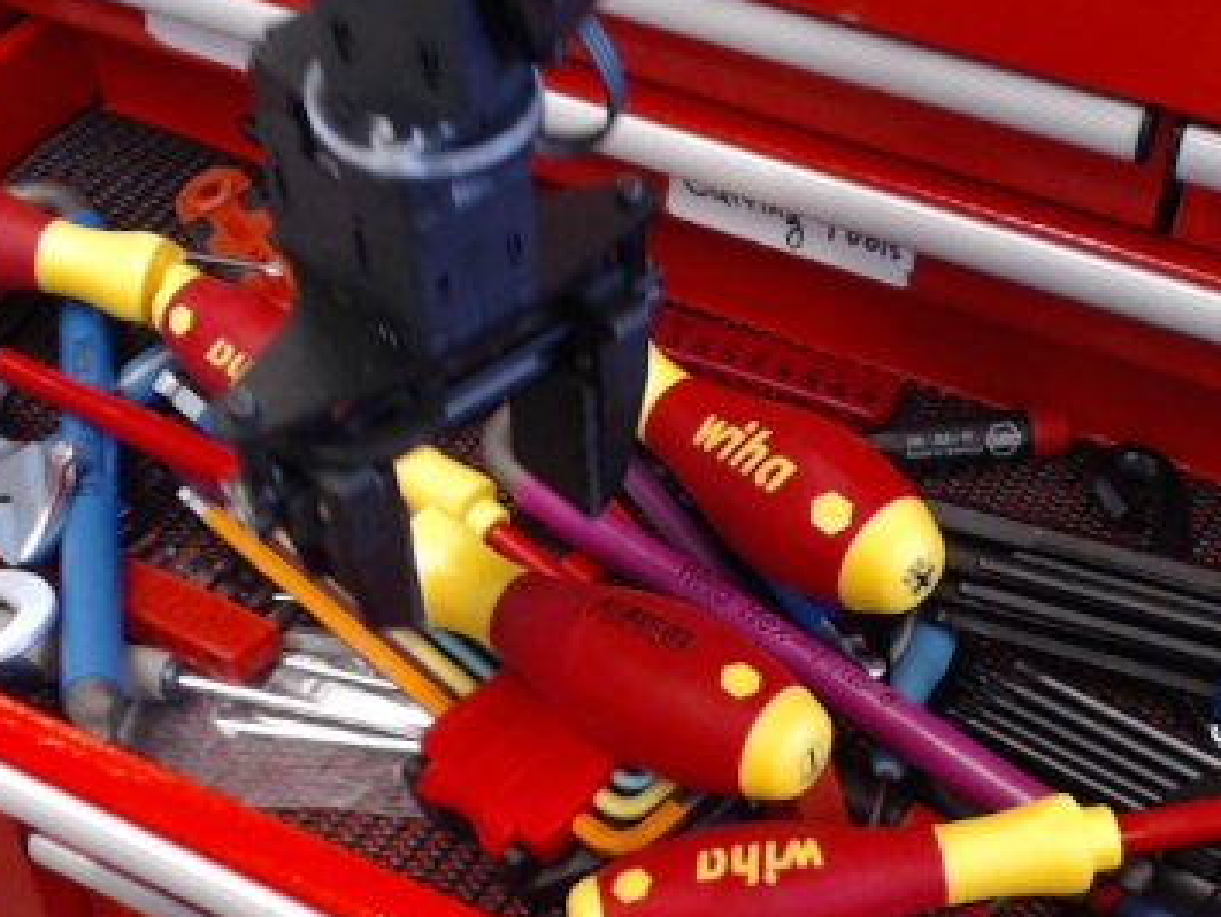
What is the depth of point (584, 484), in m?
0.441
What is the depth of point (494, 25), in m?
0.333
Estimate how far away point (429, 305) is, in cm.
36.7
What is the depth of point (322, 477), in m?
0.377
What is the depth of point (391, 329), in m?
0.377
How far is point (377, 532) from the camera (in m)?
0.391
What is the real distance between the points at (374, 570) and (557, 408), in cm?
5.8
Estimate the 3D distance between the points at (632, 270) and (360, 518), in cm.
7.8
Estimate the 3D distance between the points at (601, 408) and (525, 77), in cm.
8.2
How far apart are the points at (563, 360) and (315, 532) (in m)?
0.063
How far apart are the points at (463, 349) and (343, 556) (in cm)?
4.5
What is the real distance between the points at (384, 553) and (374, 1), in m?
0.109
